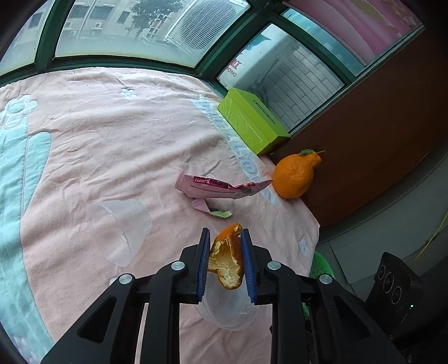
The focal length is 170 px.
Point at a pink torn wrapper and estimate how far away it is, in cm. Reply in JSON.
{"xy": [196, 187], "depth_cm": 21.4}
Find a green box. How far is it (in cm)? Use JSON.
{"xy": [248, 115], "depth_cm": 44.9}
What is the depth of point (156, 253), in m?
0.179
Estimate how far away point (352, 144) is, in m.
0.370
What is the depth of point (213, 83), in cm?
63.5
